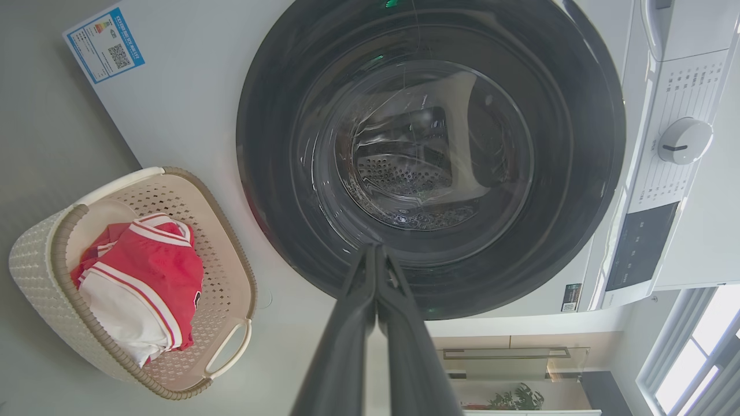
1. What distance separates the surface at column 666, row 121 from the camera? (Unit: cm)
25.5cm.
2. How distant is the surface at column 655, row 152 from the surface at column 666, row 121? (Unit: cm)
3.2cm.
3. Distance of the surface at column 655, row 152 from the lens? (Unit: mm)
271mm.
